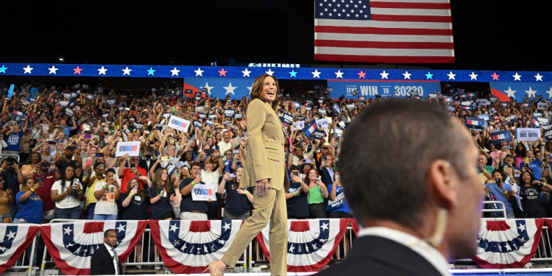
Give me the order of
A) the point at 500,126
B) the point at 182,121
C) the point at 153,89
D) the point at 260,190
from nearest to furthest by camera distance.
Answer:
the point at 260,190, the point at 182,121, the point at 500,126, the point at 153,89

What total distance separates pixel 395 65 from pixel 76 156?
52.8ft

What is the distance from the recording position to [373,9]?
1716 centimetres

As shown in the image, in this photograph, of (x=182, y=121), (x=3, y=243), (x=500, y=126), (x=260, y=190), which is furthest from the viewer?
(x=500, y=126)

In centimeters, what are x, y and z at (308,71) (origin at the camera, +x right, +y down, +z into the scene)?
(121, -254, 1697)

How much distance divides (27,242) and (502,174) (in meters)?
7.97

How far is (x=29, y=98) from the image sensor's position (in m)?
13.7

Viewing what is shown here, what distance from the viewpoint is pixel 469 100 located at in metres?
13.8

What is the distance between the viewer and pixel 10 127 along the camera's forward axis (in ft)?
35.1

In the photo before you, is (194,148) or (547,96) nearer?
(194,148)

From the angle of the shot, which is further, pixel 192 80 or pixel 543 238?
pixel 192 80

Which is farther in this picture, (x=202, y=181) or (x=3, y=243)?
(x=202, y=181)

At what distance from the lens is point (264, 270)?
6.36m

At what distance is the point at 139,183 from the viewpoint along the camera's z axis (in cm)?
724

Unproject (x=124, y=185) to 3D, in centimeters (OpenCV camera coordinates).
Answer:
(-257, 81, 761)

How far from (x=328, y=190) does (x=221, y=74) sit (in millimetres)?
9994

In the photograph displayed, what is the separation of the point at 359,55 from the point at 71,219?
42.3 ft

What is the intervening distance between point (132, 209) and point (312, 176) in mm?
2892

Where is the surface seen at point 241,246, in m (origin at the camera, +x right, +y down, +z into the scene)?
(-0.25, 0.78, 3.24)

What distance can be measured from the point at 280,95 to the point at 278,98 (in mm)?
1104

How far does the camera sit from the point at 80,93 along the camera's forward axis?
14.8m

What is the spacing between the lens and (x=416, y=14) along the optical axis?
17.1 meters

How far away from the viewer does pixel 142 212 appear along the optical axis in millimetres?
7020
